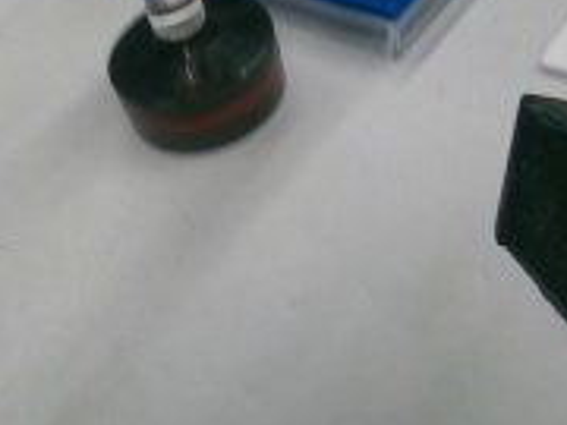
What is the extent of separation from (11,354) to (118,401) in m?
0.04

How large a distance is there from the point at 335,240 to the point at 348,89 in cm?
5.5

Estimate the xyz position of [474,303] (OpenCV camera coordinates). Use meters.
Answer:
(0.044, 0.021, 0.166)

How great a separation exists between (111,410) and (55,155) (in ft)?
0.30

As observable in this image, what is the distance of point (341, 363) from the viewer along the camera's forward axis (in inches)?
6.39

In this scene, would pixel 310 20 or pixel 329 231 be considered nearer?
pixel 329 231

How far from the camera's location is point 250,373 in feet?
0.54

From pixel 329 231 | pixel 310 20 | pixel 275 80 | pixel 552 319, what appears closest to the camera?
pixel 552 319

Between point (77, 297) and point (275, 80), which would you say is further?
point (275, 80)

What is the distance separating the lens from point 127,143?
0.22 meters

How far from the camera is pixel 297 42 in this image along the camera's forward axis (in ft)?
0.75

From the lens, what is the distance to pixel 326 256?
17.9 centimetres

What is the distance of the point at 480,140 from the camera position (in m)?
0.19

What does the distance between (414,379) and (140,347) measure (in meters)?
0.07

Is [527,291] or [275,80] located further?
[275,80]

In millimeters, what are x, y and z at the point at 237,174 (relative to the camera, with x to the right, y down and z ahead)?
(-14, -11, 200)

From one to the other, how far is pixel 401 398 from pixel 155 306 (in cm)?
6.6

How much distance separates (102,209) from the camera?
20.2cm

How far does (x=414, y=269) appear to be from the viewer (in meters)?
0.17

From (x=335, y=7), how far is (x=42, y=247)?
4.59 inches

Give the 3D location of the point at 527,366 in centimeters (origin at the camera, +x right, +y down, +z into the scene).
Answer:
(5.2, 3.3, 15.5)

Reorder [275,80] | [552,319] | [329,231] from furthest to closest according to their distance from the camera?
[275,80] → [329,231] → [552,319]

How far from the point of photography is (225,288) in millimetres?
179
